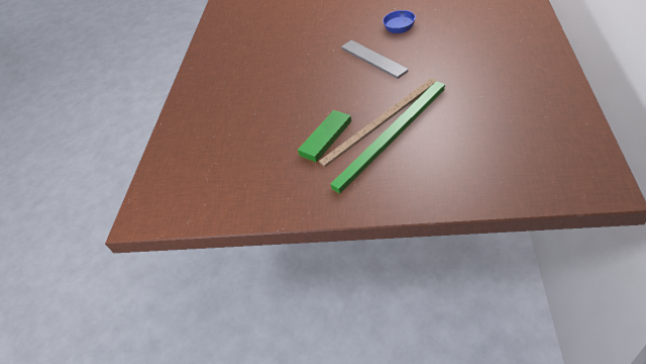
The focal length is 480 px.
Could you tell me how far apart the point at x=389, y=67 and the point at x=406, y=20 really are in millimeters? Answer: 152 millimetres
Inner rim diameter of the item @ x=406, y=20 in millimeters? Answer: 60 millimetres
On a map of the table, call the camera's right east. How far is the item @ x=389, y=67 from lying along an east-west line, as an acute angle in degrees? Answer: 51°
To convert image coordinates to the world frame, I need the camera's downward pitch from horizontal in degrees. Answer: 48°
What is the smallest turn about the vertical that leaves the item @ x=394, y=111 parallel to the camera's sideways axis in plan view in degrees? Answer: 40°
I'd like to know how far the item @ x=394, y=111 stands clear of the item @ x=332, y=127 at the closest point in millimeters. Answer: 6 millimetres
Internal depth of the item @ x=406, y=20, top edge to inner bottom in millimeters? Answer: 12 millimetres
